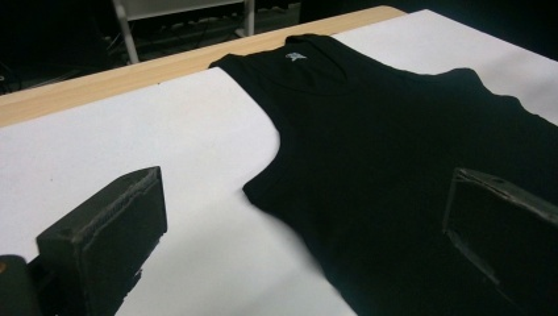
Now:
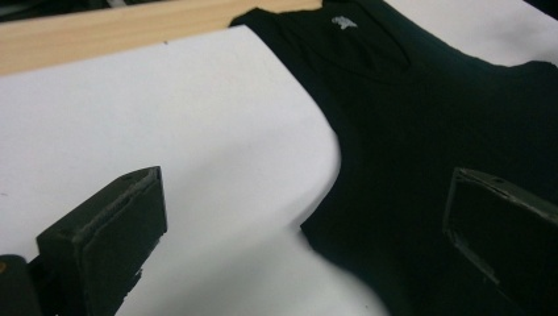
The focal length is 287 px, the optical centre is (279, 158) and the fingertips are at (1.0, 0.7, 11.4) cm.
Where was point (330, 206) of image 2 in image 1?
[266, 176]
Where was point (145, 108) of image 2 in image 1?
[141, 126]
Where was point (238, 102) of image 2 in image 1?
[208, 117]
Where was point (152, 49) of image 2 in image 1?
[148, 88]
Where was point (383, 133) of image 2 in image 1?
[315, 128]
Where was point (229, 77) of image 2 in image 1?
[203, 101]
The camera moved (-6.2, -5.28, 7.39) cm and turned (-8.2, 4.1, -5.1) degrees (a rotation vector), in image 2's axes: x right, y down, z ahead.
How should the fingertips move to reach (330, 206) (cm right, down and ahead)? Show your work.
Same point in image 1: (266, 176)
Lens distortion: small
Without the rotation = (266, 176) rotated by (8.2, -4.1, 5.1) degrees = (246, 133)
Parallax in x = 246 − 330 = -84 px
Pixels from centre = 246 − 279 = -33 px
Depth = (focal length × move right − pixels from centre × move ahead) / parallax = (287 × (-6.2) − (-33) × 7.39) / (-84) = (-1779.4 − (-243.87)) / (-84) = -1535.53 / (-84) = 18.3 cm
Right of the camera = (x − centre x) × depth / focal length = (330 − 279) × 18.3 / 287 = 3.3 cm
Down from the camera = (y − centre y) × depth / focal length = (206 − 158) × 18.3 / 287 = 3.1 cm
Offset = (right, down, depth) − fingertips = (3.3, 3.1, 18.3) − (1.0, 0.7, 11.4) = (2.3, 2.4, 6.9) cm
Between the fingers? no
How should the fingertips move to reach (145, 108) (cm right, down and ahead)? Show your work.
Same point in image 1: (141, 126)
Lens distortion: small
Without the rotation = (141, 126) rotated by (8.2, -4.1, 5.1) degrees = (116, 67)
Parallax in y = 67 − 108 = -41 px
Pixels from centre = 67 − 158 = -91 px
Depth = (focal length × move down − pixels from centre × move ahead) / parallax = (287 × (-5.28) − (-91) × 7.39) / (-41) = (-1515.36 − (-672.49)) / (-41) = -842.87 / (-41) = 20.6 cm
Right of the camera = (x − centre x) × depth / focal length = (145 − 279) × 20.6 / 287 = -9.6 cm
Down from the camera = (y − centre y) × depth / focal length = (108 − 158) × 20.6 / 287 = -3.6 cm
Offset = (right, down, depth) − fingertips = (-9.6, -3.6, 20.6) − (1.0, 0.7, 11.4) = (-10.6, -4.3, 9.2) cm
Between the fingers? no
